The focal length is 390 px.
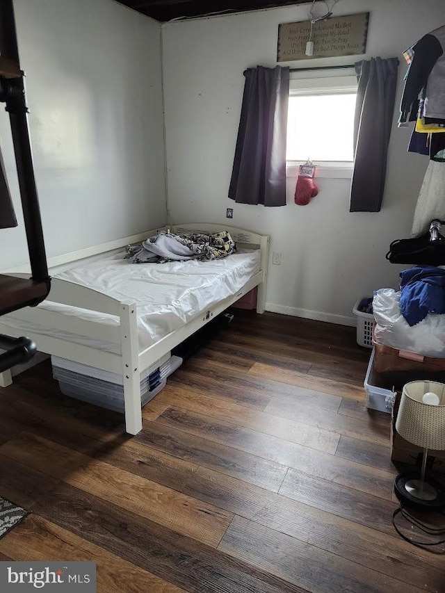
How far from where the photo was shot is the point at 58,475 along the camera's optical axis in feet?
5.40

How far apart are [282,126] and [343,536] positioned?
2.63 meters

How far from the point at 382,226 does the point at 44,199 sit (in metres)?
2.35

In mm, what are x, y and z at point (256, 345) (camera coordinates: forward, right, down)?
(2875, 249, 365)

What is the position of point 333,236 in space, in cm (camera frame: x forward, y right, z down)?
(309, 88, -48)

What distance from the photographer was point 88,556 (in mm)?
1308

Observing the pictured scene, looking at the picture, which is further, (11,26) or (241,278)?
(241,278)

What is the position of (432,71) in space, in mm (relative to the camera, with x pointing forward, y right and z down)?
(1896, 1024, -1093)

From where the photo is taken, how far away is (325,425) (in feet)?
6.57

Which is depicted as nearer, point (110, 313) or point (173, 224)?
point (110, 313)

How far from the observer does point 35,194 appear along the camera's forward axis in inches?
27.1

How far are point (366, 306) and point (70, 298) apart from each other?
2.10 metres

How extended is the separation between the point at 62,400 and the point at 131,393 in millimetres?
584

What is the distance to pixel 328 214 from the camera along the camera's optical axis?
10.0ft

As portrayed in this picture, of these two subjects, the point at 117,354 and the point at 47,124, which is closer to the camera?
the point at 117,354

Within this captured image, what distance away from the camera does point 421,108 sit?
193 centimetres

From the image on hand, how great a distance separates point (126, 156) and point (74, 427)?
6.83ft

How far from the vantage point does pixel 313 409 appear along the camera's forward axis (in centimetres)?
214

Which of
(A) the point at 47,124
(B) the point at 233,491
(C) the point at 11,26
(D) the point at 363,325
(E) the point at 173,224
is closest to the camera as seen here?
(C) the point at 11,26

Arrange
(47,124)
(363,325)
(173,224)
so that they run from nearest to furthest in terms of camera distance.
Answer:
(47,124) < (363,325) < (173,224)

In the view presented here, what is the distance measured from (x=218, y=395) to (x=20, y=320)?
3.75 feet

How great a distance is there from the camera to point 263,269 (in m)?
3.31

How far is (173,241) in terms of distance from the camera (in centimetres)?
296
